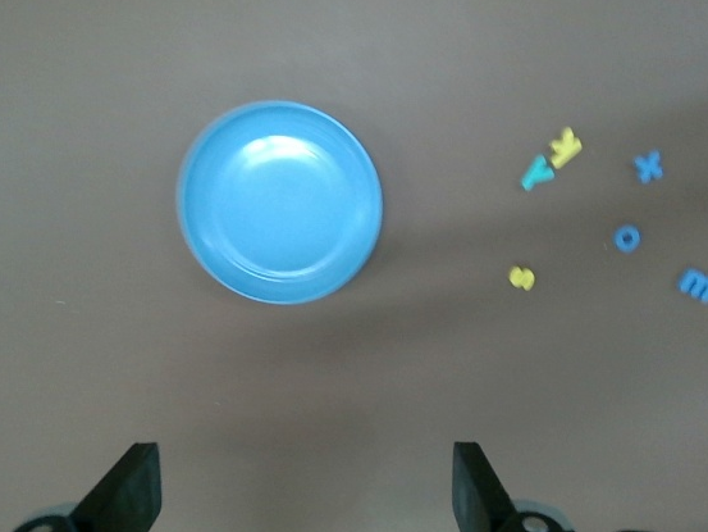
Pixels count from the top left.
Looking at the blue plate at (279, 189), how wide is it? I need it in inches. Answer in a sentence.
The blue plate at (279, 189) measures 8 in across.
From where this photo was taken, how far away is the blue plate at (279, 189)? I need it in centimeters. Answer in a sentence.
The range from the camera to the blue plate at (279, 189) is 50 cm.
